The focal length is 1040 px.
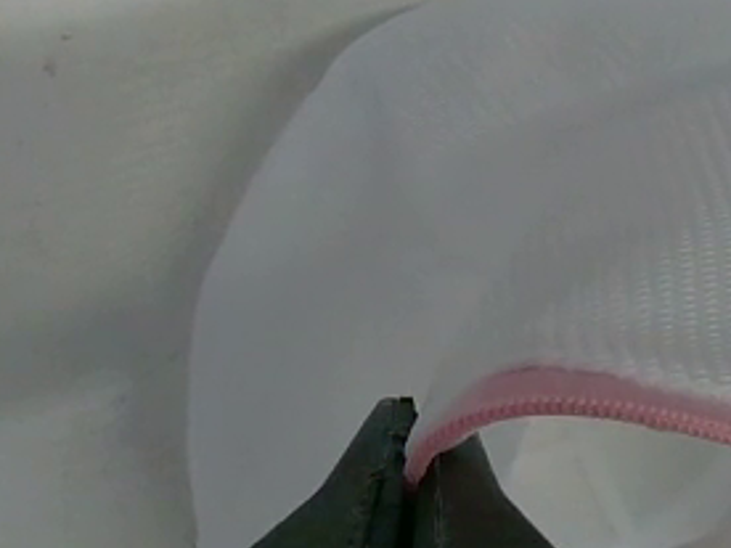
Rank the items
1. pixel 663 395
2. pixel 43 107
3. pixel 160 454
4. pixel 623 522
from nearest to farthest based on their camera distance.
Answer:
1. pixel 663 395
2. pixel 43 107
3. pixel 160 454
4. pixel 623 522

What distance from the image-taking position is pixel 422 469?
0.112 metres

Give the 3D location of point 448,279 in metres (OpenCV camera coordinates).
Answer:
(0.017, 0.001, 0.209)

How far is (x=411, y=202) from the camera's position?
0.210m

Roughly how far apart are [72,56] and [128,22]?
1.2 cm

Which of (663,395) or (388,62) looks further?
(388,62)

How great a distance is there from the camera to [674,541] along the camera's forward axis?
258mm

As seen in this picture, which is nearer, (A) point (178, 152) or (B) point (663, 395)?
(B) point (663, 395)

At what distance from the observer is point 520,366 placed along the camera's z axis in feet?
0.366

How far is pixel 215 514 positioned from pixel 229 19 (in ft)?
0.340

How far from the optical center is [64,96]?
0.199 metres

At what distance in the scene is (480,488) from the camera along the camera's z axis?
0.346 feet

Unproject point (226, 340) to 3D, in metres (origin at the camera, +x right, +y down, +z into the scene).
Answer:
(-0.028, 0.014, 0.219)

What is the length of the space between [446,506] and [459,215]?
11.2 centimetres

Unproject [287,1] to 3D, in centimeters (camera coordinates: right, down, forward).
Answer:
(-1.5, -5.5, 20.8)

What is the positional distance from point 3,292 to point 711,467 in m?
0.166

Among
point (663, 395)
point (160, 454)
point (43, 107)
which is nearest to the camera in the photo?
point (663, 395)

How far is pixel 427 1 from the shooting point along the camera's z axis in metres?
0.218

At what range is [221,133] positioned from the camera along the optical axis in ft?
0.691

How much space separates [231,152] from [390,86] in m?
0.035

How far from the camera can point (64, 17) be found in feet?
0.644

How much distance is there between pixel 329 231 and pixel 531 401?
0.111m

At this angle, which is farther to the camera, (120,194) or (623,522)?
(623,522)
